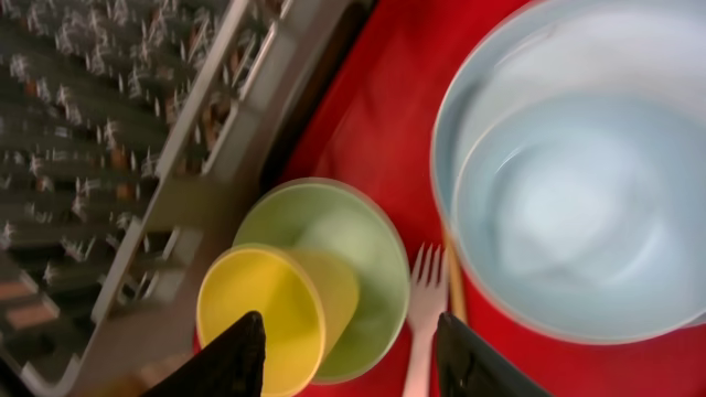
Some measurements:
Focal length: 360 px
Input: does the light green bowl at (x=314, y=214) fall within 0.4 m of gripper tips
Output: Yes.
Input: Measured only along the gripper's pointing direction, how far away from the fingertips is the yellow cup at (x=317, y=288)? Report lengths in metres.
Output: 0.066 m.
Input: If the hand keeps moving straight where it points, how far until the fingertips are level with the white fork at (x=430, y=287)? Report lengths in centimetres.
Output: 11.5 cm.
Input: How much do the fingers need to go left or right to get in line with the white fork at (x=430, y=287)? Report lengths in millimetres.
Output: 52 mm to the right.
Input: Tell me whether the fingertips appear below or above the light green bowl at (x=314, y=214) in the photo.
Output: Below.
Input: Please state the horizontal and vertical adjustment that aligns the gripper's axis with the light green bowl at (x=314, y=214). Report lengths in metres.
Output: 0.025 m to the left, 0.042 m down.
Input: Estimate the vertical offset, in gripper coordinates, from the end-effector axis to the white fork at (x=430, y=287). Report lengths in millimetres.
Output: 77 mm down.
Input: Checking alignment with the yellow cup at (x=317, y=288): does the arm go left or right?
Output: Left.
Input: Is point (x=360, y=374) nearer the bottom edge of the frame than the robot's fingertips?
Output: Yes.
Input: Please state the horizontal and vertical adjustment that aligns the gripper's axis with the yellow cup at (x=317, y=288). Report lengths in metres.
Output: 0.016 m to the left, 0.040 m down.
